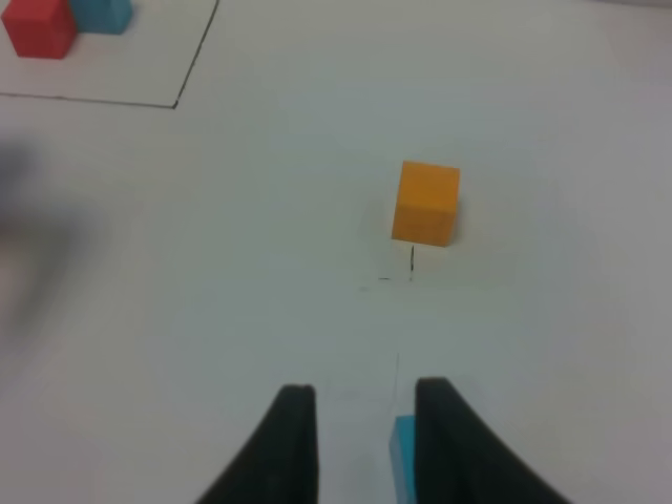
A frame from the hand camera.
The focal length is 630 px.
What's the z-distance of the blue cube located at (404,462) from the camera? 32.5 centimetres
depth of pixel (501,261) 44.0 centimetres
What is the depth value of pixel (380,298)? 42.0 centimetres
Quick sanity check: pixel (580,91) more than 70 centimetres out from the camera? no
